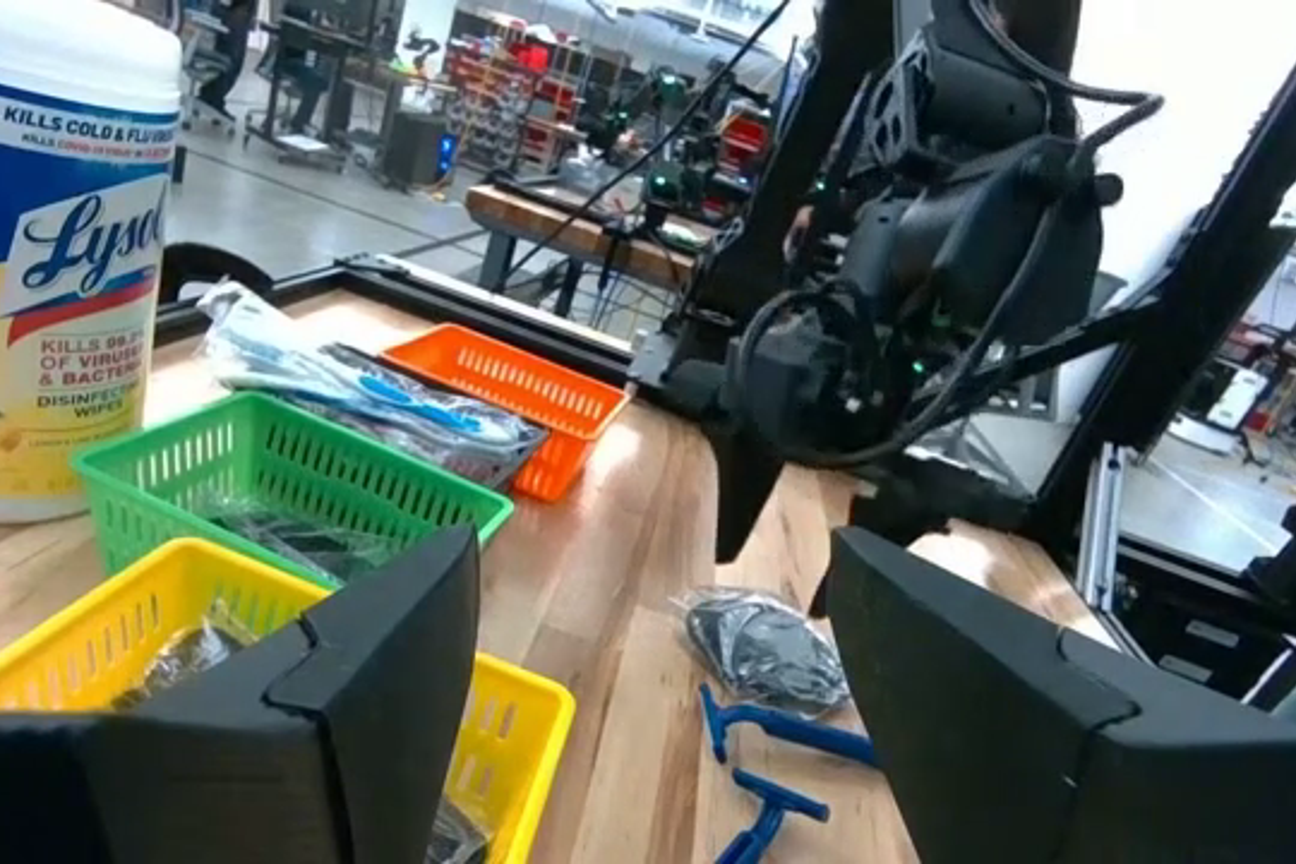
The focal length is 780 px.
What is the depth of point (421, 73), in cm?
390.4
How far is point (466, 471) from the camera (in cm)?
42.7
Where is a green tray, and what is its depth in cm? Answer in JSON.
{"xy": [253, 447], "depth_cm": 40.2}
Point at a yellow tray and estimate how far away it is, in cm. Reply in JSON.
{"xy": [75, 661], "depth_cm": 23.7}
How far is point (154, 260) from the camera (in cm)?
33.9
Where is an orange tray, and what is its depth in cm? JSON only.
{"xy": [476, 363], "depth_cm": 61.0}
